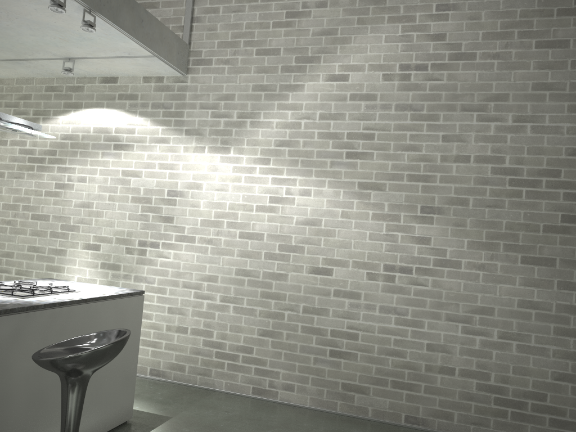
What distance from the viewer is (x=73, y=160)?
17.3 ft

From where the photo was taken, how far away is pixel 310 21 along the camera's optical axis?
4630mm

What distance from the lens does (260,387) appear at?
4525 millimetres

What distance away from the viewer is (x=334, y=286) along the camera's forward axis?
14.4ft

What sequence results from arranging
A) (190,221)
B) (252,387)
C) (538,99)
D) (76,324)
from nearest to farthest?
(76,324)
(538,99)
(252,387)
(190,221)

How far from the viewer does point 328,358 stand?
4.37m

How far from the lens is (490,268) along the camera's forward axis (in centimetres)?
404

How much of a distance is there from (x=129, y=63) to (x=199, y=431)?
3.34 meters

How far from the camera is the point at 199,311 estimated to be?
4.75 m

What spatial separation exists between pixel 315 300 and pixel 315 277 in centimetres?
20

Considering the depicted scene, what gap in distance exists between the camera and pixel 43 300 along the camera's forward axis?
296 cm

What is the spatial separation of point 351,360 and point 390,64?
2.60 meters

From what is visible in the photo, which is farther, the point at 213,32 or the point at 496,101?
the point at 213,32

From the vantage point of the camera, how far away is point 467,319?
406 cm

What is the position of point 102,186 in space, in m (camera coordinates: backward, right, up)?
(-5.16, -1.92, 0.31)

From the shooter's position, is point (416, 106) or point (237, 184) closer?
point (416, 106)

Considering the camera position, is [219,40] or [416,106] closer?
[416,106]

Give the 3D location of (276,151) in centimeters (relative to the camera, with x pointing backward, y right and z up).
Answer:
(-464, -11, 60)

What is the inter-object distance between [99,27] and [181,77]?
1128mm

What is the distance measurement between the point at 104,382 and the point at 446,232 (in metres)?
2.86

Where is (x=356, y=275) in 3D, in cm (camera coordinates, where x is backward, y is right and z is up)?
(-435, 60, -52)

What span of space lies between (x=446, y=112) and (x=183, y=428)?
3.28 meters

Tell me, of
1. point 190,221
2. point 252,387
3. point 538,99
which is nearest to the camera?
point 538,99
